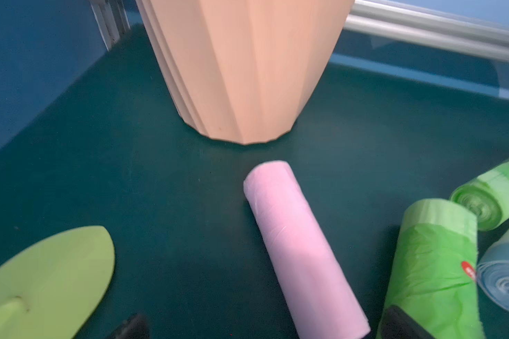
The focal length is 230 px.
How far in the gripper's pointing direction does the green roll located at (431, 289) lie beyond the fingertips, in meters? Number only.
0.036
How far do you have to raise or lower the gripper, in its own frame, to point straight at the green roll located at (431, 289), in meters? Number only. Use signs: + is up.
-0.033
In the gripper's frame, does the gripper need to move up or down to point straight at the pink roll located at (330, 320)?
down
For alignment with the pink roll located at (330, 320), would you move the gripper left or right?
right
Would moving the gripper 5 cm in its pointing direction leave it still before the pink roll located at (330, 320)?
no
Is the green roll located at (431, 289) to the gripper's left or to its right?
right
